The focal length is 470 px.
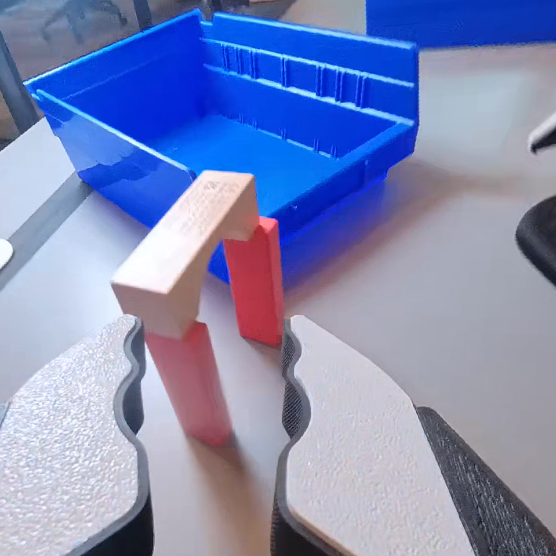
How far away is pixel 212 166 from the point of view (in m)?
0.508

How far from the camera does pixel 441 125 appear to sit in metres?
0.526

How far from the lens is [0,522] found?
5.9 centimetres

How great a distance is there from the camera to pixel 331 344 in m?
0.115

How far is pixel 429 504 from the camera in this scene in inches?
2.86

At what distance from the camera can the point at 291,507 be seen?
6.9cm

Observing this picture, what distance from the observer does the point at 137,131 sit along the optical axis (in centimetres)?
55.0

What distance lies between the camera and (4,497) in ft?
0.208

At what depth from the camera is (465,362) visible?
297 mm
